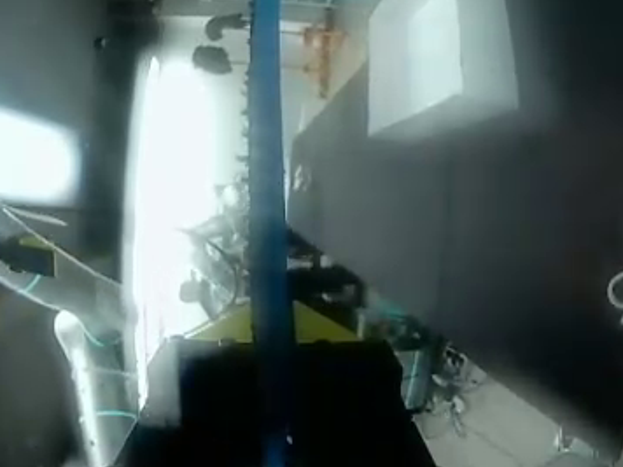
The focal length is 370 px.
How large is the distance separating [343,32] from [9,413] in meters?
5.49

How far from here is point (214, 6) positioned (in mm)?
4103

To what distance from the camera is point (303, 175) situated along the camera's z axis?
7.349 feet

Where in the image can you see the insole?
(266, 270)

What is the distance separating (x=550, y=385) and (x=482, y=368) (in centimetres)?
15.1

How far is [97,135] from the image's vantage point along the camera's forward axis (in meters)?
3.92

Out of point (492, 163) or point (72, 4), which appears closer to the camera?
point (492, 163)

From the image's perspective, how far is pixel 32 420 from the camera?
98.96 inches

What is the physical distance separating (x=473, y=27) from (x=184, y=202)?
427.7cm

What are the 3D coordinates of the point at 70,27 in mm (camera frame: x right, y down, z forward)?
(-2389, -1962, 2658)

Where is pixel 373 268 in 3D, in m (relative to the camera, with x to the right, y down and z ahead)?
(0.171, 0.099, 1.012)

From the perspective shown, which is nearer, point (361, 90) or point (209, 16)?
point (361, 90)

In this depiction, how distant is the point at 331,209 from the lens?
5.011ft

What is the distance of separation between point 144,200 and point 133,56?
1895mm

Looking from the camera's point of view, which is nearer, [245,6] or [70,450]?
[70,450]

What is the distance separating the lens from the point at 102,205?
160.92 inches

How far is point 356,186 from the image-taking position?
3.928ft

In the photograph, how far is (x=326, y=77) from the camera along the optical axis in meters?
4.53
